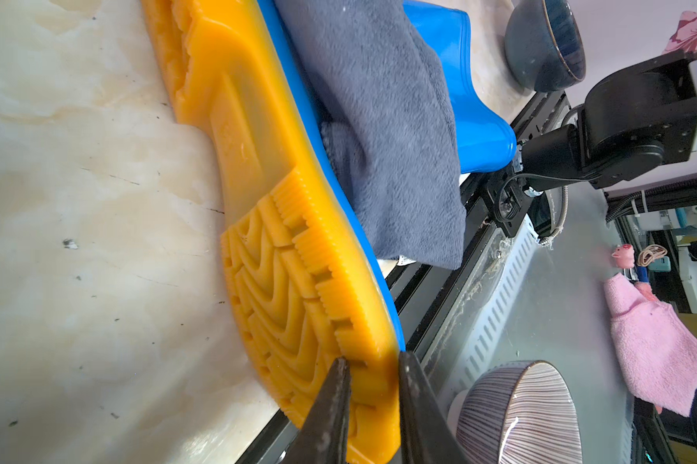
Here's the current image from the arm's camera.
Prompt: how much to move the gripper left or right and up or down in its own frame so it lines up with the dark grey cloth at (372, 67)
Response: 0.2 centimetres right, 9.4 centimetres up.

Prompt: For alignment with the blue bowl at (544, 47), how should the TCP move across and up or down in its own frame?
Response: 22.1 centimetres right, 12.6 centimetres up.

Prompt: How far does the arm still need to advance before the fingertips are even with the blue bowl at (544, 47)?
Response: 32.5 centimetres.

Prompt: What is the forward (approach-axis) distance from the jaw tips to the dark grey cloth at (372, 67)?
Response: 7.1 centimetres.

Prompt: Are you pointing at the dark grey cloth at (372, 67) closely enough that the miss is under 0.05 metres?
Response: No.

